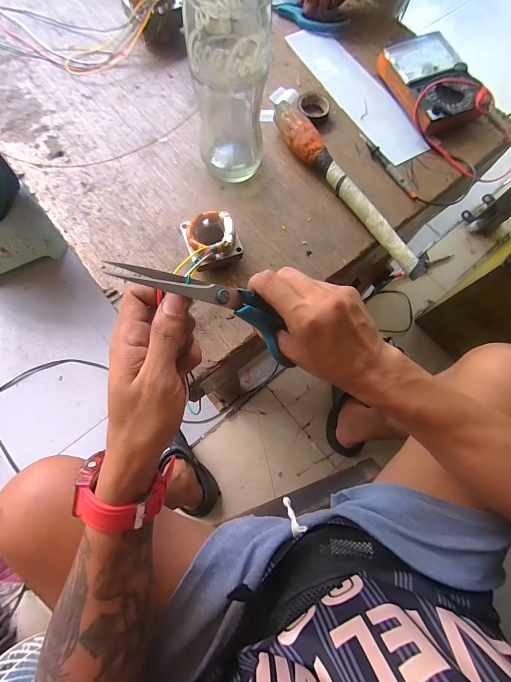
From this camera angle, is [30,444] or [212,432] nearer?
[212,432]

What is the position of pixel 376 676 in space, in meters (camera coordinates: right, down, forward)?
(0.085, 0.234, 0.211)

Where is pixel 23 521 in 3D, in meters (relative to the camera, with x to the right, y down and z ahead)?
(-0.209, 0.163, 0.273)

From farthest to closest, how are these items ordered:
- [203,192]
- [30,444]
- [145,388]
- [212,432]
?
1. [30,444]
2. [212,432]
3. [203,192]
4. [145,388]

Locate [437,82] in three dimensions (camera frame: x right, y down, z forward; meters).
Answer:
(0.255, -0.363, 0.425)

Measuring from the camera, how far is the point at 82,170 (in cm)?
40.6

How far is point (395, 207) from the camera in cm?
40.9

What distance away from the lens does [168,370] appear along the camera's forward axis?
206 millimetres

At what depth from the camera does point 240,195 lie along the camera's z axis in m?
0.405

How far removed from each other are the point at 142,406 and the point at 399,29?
73.8cm

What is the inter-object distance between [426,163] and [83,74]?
1.707 ft

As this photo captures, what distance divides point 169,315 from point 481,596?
478 mm

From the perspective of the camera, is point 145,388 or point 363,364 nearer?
point 145,388

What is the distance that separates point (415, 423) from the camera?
0.274m

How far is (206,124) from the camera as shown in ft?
1.225

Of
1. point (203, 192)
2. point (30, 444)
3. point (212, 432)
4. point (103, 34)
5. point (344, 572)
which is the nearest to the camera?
point (344, 572)

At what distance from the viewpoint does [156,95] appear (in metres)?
0.448

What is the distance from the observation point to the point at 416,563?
35.5 centimetres

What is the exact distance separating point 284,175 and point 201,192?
11.5cm

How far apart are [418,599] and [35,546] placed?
1.137 feet

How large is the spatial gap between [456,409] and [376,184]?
31.3 cm

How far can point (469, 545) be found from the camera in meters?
0.340

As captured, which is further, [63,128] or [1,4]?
[1,4]
